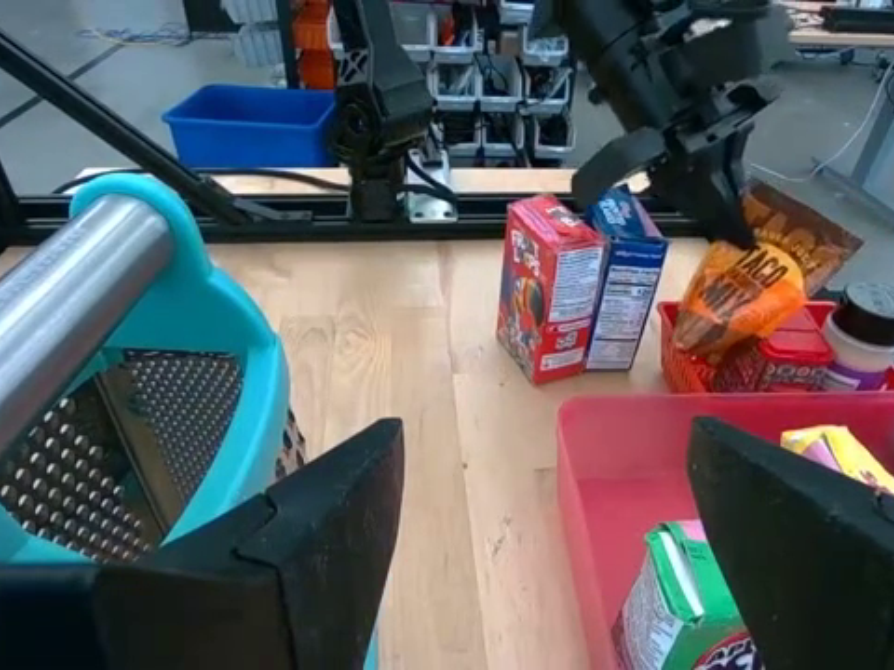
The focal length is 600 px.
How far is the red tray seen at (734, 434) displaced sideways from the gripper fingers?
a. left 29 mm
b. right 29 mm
b
